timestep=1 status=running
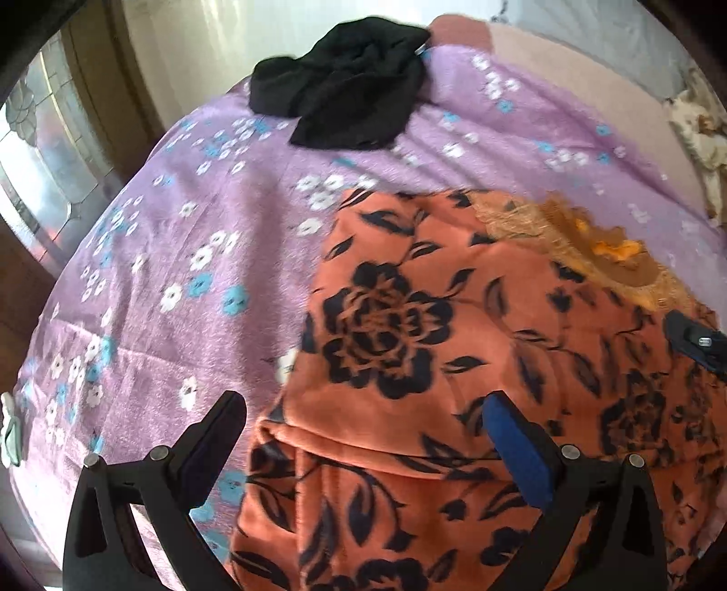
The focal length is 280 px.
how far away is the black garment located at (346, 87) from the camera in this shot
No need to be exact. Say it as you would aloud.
Two hundred sixty-four millimetres.
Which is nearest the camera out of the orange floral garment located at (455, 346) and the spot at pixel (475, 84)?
The orange floral garment located at (455, 346).
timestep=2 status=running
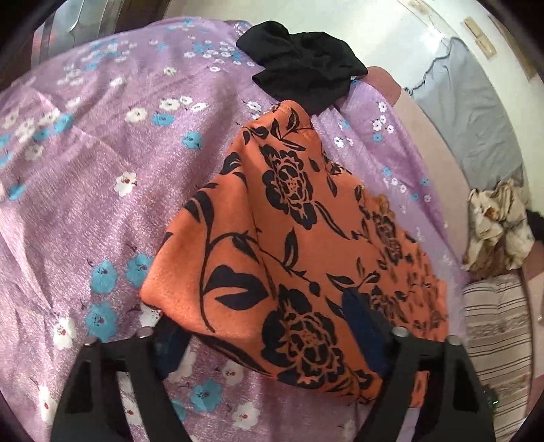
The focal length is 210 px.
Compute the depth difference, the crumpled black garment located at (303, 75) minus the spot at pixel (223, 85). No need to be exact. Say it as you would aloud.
Seventy-five millimetres.
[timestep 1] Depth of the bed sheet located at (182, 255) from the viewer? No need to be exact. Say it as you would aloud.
Two hundred eleven millimetres.
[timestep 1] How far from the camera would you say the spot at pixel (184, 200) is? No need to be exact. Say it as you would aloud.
Two hundred fifty-eight millimetres.
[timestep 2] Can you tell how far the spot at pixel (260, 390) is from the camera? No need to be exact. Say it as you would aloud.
One hundred eight millimetres.
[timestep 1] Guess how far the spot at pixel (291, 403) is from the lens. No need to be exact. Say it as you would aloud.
One hundred twenty-two millimetres.
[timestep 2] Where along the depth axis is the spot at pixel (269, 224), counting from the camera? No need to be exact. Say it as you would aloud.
One hundred forty-six millimetres.
